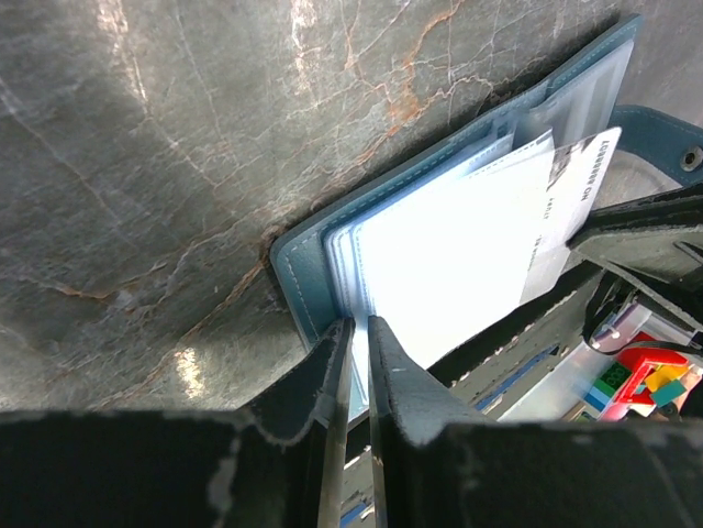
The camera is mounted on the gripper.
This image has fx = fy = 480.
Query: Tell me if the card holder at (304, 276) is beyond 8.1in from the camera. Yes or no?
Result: no
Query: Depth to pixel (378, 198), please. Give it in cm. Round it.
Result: 12cm
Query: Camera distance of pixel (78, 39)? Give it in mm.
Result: 67mm
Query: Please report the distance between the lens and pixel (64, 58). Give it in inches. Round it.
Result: 3in
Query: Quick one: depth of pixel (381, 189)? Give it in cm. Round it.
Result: 12cm
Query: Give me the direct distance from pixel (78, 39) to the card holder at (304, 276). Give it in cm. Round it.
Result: 7cm
